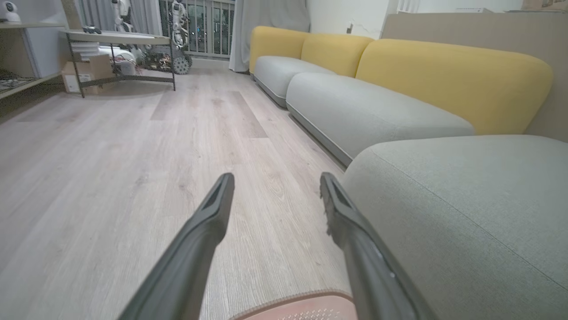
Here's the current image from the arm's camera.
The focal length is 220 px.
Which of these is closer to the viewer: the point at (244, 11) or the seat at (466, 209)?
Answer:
seat at (466, 209)
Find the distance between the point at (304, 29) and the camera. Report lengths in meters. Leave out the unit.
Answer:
3.246
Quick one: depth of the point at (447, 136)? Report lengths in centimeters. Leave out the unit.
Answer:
91.4
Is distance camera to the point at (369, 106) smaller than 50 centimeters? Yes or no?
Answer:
no
